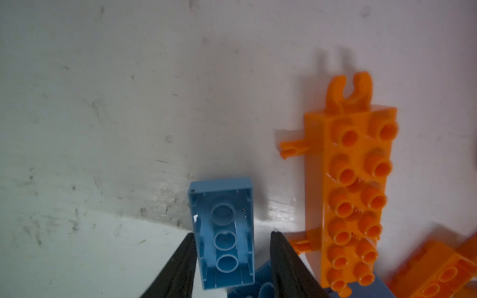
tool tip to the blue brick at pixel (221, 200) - 3 cm
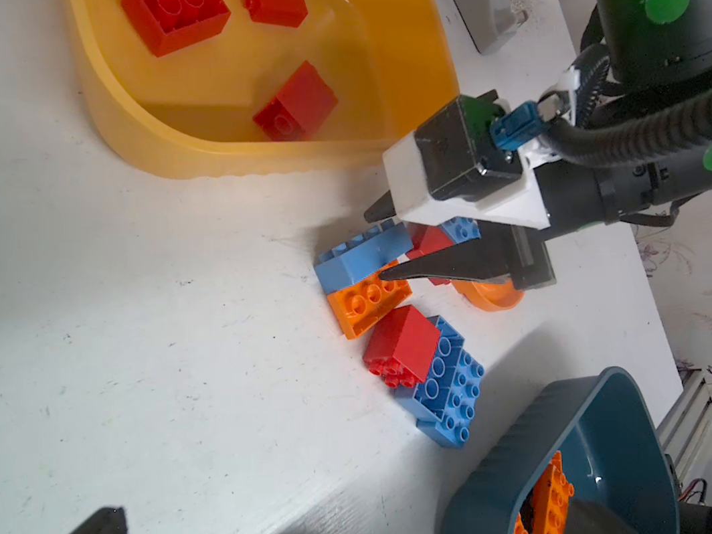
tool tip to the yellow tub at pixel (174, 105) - 24 cm
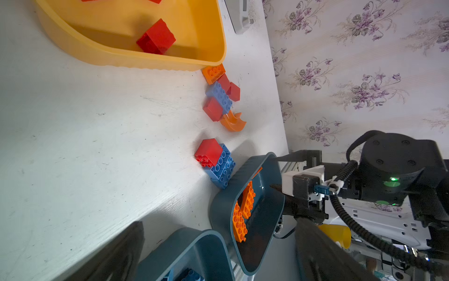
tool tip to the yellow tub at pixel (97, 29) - 25 cm
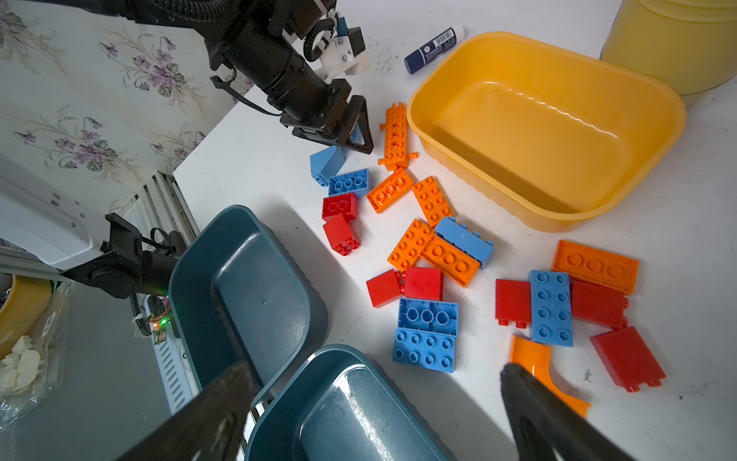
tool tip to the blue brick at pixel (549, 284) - 23 cm
